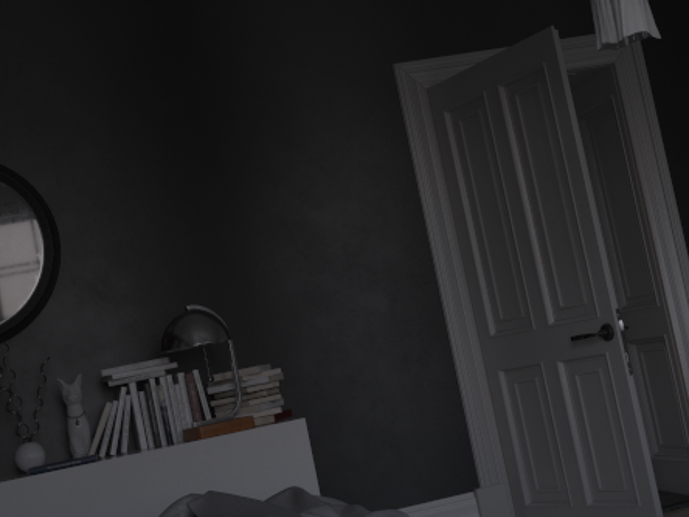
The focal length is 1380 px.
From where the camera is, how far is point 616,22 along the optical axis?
13.2ft

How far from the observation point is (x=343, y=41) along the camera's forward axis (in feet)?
23.0

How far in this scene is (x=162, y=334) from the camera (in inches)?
261

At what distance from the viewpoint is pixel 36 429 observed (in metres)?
6.17

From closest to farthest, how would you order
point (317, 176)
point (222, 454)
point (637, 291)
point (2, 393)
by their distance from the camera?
1. point (222, 454)
2. point (2, 393)
3. point (317, 176)
4. point (637, 291)

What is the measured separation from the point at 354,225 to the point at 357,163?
318 millimetres

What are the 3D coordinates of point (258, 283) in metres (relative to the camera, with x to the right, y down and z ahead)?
(-0.42, 0.12, 6.77)

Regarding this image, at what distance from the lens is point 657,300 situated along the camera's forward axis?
7360 millimetres

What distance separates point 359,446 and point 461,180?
1426mm

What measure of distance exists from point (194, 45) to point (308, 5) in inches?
24.7

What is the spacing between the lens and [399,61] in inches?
279

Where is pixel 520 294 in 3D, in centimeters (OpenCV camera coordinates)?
(85, 17, 667)

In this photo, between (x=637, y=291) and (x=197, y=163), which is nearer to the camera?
(x=197, y=163)

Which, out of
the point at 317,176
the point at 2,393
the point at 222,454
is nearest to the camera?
the point at 222,454

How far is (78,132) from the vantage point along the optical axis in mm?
6658

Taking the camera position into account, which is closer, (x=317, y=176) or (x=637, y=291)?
(x=317, y=176)

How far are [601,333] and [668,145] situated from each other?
5.59 feet

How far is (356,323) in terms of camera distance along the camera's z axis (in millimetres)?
6867

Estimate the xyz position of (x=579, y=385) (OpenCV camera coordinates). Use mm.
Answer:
(1089, 589, 6377)

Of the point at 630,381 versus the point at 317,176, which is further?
the point at 317,176

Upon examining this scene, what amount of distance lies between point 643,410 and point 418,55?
2.43 meters

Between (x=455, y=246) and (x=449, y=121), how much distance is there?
63 centimetres

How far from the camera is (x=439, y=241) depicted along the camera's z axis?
699cm
